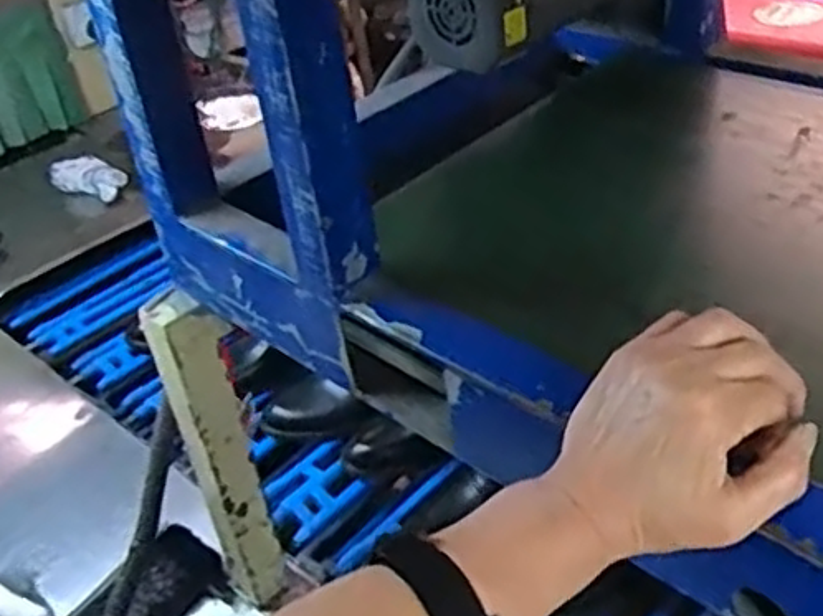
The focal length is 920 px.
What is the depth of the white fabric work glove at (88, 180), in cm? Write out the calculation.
Edges: (49, 167), (126, 187)
True size ~ 13.7 cm
Size in pixels = sqrt((126 - 49)**2 + (187 - 167)**2) = 80 px
Distance from the camera = focal length * true size / size in pixels = 920 * 13.7 / 80 = 157.6 cm
